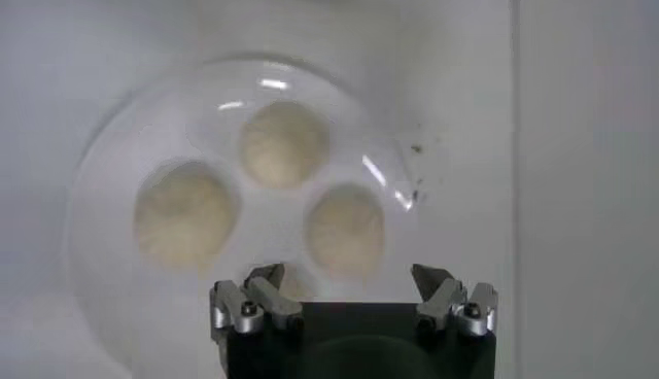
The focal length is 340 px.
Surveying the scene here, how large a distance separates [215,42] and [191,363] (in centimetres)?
29.6

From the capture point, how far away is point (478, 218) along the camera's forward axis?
391 mm

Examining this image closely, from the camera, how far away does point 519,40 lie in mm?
422

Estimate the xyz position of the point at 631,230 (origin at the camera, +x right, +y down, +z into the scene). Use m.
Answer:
(0.327, 0.043, 0.366)

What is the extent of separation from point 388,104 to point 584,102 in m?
0.229

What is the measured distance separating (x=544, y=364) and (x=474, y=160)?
0.844 feet

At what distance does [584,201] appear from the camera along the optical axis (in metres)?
0.379

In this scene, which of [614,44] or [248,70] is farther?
[614,44]

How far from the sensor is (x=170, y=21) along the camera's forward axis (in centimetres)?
31.6

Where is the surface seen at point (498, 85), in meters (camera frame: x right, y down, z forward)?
(0.203, -0.128, 0.411)

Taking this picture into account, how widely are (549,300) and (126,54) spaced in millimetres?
521

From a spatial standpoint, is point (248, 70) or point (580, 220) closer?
point (248, 70)

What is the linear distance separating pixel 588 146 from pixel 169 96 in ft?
1.458

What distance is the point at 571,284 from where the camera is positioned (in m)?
0.377

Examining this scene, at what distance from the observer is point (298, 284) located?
32.8 cm

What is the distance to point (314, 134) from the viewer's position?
0.338 metres

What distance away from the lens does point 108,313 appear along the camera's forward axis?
0.285 meters

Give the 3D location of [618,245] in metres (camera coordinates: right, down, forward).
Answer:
(0.311, 0.060, 0.365)

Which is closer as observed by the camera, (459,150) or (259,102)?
(259,102)

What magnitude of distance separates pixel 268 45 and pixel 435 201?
241 millimetres

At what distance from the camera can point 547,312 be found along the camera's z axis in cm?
39.8
